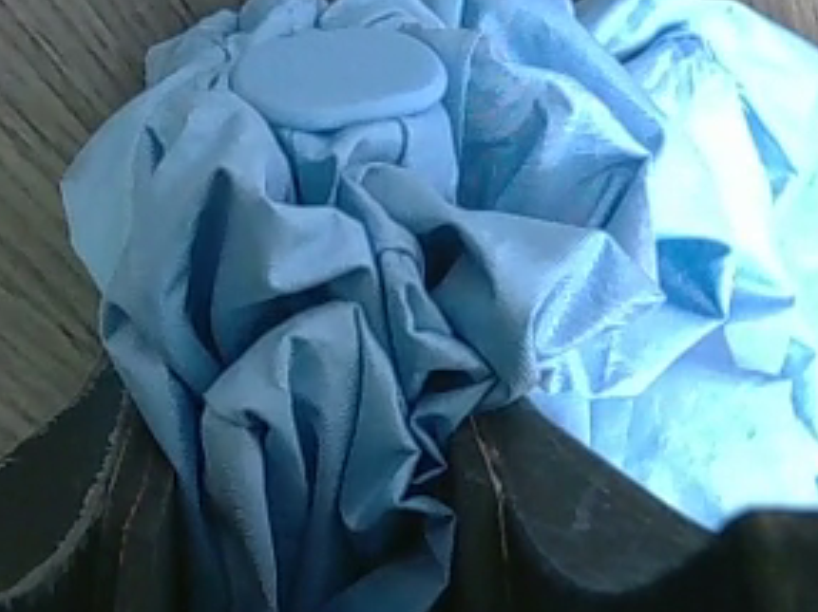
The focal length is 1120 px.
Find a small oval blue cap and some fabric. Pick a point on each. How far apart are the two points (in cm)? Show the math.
Small oval blue cap: at (314, 81), depth ≈ 12.2 cm
Fabric: at (625, 175), depth ≈ 13.8 cm
Gap across the image ≈ 3.9 cm
Depth gap = 13.8 − 12.2 = 1.6 cm
Total distance = √(gap across the image² + depth gap²) = √(3.9² + 1.6²) = 4.2 cm
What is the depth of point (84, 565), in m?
0.080
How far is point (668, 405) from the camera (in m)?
0.194
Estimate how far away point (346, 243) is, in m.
0.112
